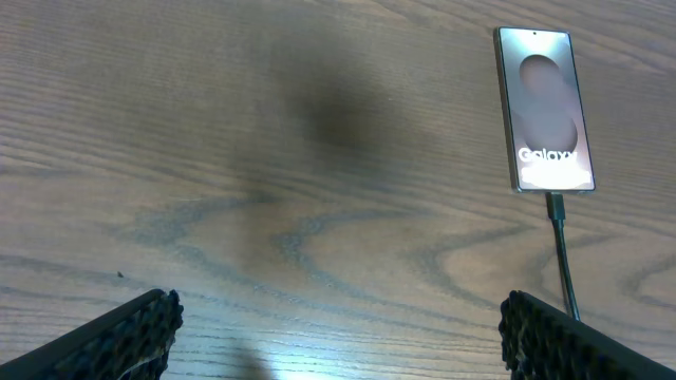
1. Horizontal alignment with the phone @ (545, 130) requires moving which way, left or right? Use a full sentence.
Compared with the jaws, the phone @ (545, 130) is off to the right.
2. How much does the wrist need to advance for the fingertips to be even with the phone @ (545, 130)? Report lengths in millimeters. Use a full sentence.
Measured along the approach axis, the fingertips are short of the phone @ (545, 130) by 230 mm.
